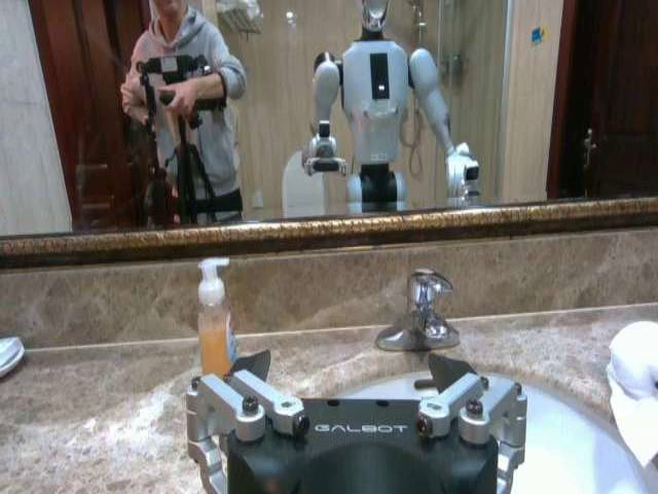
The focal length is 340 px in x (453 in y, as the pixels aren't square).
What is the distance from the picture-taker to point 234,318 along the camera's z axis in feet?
2.136

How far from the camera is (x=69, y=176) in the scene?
3.942 feet

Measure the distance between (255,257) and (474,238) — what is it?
419mm

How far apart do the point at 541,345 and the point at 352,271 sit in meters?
0.351

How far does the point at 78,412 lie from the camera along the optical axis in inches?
19.49

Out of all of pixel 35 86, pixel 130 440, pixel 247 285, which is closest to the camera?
pixel 130 440

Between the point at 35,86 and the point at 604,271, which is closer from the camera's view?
the point at 604,271

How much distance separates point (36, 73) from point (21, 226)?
0.404m

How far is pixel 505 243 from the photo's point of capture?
64.8 cm

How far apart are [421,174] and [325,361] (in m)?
2.520

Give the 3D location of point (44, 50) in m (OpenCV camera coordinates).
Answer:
(-0.972, -0.501, 1.126)

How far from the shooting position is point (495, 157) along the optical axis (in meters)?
2.194

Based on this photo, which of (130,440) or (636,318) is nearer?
(130,440)

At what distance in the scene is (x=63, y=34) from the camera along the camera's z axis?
1682mm

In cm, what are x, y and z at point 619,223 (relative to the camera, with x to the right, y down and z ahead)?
(55.6, -3.7, 64.6)

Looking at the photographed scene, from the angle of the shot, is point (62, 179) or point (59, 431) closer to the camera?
point (59, 431)

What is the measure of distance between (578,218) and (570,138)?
124.4 cm

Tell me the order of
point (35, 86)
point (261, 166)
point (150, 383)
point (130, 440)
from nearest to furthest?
point (130, 440), point (150, 383), point (35, 86), point (261, 166)

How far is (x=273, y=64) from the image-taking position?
9.173ft

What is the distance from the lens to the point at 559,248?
2.147 feet

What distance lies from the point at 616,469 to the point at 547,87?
175.1 cm

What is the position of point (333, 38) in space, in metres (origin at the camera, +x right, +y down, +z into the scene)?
(0.003, -1.305, 2.756)

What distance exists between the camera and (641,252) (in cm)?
66.0
